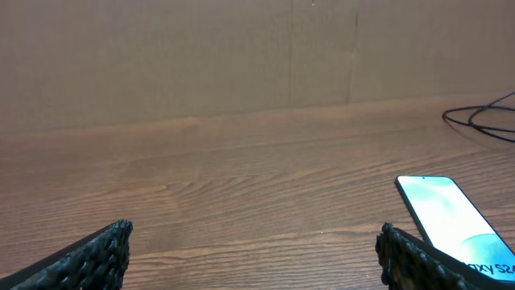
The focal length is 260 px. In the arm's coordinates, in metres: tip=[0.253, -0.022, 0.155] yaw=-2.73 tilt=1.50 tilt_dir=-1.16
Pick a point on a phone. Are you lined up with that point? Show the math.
Phone: pixel (456, 229)
Spot straight below the gripper: below the image
Error right in the image ≈ 0.217 m
Error up in the image ≈ 0.138 m
Image right, in the arm's axes = (cos(yaw), sin(yaw)) = (cos(-2.73), sin(-2.73)) = (-0.916, -0.400)
Image up, in the arm's axes = (-sin(yaw), cos(yaw)) = (0.400, -0.916)
Move = error right * image right + error up * image up = 0.217 * (-0.916, -0.400) + 0.138 * (0.400, -0.916) = (-0.144, -0.213) m
New position = tip + move = (0.253, -0.022) + (-0.144, -0.213) = (0.109, -0.235) m
Length of the move = sqrt((-0.144)^2 + (-0.213)^2) = 0.257 m
Lined up (within 0.02 m)? 0.257 >= 0.02, so no
